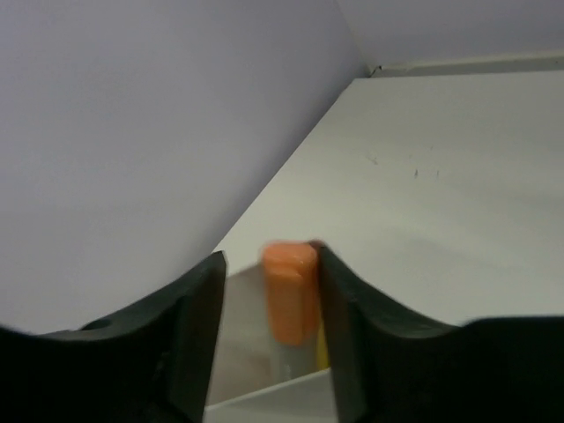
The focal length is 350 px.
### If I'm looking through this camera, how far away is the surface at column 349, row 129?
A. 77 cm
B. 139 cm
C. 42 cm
C

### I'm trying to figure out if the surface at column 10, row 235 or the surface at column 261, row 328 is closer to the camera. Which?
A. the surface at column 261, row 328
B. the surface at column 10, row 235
A

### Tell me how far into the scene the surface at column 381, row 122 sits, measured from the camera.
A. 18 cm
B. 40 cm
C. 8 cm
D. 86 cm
B

